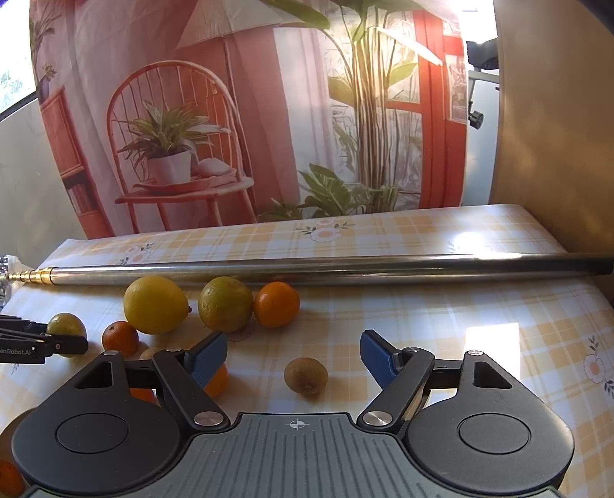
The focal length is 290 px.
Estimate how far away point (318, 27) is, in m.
0.421
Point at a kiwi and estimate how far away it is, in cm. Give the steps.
Location: (306, 375)
Edges: (285, 366), (326, 386)
Apparent size = √((326 − 285)² + (386 − 366)²) = 46 px
Actual size ≈ 3.0 cm
Distance = focal length × actual size ÷ apparent size = 290 × 3.0 ÷ 46 = 18.9 cm
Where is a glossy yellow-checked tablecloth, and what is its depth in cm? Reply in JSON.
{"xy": [495, 337], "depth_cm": 19.2}
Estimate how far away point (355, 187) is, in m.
0.633
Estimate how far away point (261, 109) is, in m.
0.563
